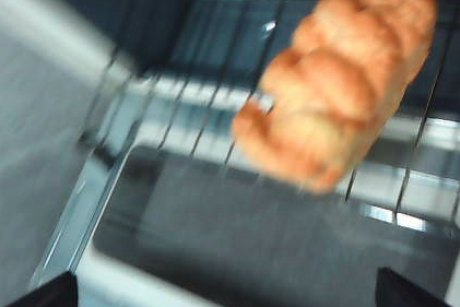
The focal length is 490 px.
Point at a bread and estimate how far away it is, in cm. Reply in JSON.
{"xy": [352, 59], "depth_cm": 20.7}
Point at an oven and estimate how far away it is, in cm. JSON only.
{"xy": [233, 278], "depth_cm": 32.6}
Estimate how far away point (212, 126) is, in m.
0.363
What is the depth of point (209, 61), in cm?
35.2
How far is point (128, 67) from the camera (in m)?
0.348
